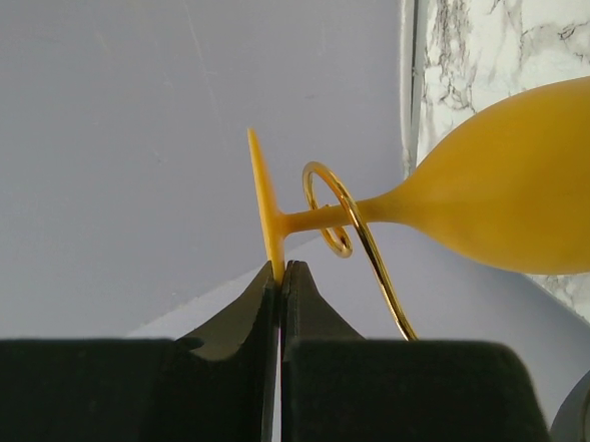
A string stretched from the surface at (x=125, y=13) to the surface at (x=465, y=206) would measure 33.5 centimetres.
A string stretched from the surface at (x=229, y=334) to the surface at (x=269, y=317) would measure 1.6 centimetres.
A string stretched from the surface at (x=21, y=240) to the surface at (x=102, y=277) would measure 9.4 centimetres.
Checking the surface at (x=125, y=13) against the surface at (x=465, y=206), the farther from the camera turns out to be the surface at (x=125, y=13).
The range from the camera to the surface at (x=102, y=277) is 46.1 centimetres.
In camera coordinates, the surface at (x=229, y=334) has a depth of 8.0 centimetres.
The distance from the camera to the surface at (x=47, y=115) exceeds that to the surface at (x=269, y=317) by 25.5 centimetres.
